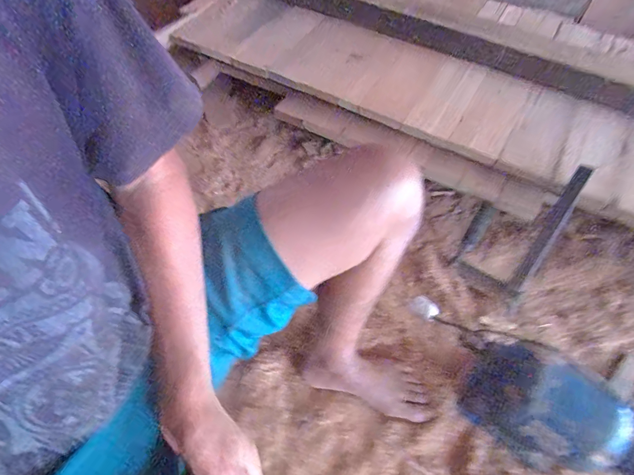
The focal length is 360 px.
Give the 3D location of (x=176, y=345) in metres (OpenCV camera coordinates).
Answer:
(-0.137, 0.105, 0.351)

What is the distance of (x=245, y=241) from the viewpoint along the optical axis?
1.378 feet

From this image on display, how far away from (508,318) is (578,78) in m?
0.51

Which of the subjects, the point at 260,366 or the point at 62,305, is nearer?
the point at 62,305

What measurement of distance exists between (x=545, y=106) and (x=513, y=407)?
0.65 metres

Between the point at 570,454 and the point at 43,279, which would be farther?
the point at 570,454

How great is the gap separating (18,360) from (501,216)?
882mm

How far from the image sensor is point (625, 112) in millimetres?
723

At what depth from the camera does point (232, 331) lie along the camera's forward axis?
441mm

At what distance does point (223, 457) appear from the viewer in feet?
1.06

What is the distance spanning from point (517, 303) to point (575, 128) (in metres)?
0.39

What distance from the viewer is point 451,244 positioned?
0.81 m

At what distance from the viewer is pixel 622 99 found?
721mm

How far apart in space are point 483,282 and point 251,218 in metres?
0.56

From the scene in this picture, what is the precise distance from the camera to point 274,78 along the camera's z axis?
878 mm

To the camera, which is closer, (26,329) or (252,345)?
(26,329)

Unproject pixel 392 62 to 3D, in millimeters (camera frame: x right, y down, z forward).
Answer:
(204, -475, 975)

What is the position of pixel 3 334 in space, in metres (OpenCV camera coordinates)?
(-0.198, 0.061, 0.227)

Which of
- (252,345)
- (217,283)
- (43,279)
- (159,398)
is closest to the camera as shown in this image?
(43,279)

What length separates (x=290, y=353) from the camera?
2.258 feet

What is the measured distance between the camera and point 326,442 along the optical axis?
0.61 m

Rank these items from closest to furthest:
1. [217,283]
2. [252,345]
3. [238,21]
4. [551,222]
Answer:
[217,283], [252,345], [551,222], [238,21]

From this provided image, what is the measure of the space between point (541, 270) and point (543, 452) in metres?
0.37
